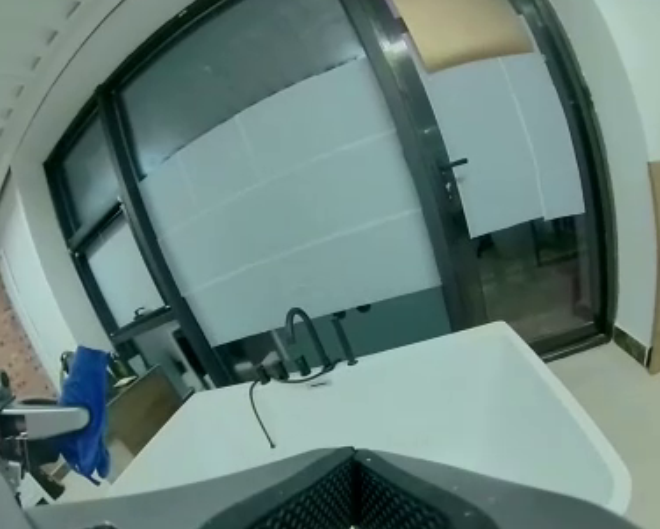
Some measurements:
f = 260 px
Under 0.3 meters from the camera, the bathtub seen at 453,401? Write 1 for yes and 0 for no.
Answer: 0
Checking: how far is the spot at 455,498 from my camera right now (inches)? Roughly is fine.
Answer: 2 inches
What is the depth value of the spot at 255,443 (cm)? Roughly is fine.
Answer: 98 centimeters
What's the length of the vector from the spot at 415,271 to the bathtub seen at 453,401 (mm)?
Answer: 654 millimeters
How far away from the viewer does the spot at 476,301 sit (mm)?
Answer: 1180 millimeters
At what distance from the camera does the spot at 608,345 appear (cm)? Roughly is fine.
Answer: 97 centimeters
